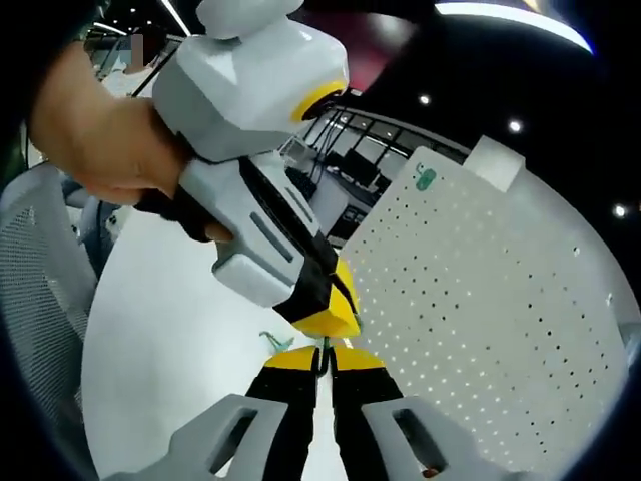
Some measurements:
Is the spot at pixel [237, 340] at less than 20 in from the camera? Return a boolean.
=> True
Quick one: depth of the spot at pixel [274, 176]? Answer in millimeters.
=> 114
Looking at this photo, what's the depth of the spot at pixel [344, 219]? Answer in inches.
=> 89
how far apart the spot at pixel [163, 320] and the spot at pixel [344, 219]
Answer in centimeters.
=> 213
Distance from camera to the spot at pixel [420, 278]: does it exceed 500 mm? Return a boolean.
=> False
